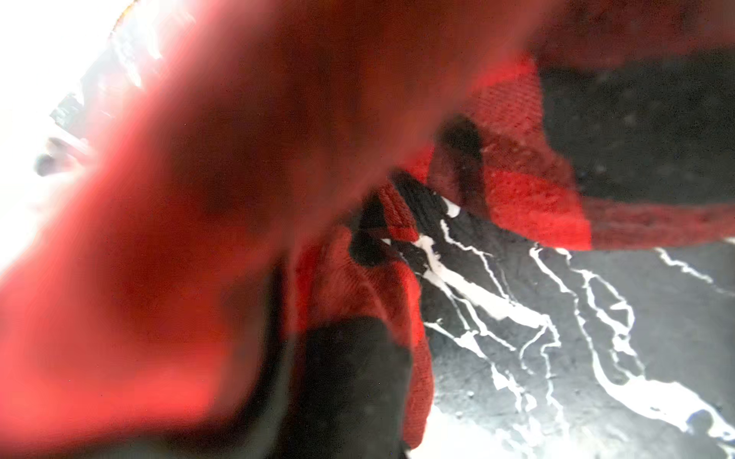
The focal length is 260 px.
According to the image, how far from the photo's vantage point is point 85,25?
31.0cm

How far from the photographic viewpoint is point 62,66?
331mm

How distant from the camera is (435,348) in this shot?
0.13m

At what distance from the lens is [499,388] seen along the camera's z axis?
121mm

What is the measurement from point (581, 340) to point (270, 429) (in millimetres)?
130

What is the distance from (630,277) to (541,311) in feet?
0.12

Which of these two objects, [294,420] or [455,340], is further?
[455,340]

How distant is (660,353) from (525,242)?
61mm

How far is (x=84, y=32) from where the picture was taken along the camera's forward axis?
31.4 cm

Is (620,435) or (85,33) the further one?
(85,33)

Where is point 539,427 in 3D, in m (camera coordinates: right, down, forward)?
(0.082, 0.081, 0.114)

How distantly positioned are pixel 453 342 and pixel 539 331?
0.04 m

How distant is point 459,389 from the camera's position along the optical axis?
127 millimetres

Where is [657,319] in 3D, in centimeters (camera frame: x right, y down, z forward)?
(12.3, 3.3, 10.5)

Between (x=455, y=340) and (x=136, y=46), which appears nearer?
(x=455, y=340)

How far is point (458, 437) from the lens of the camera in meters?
0.12

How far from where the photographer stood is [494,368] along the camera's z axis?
12.3 cm
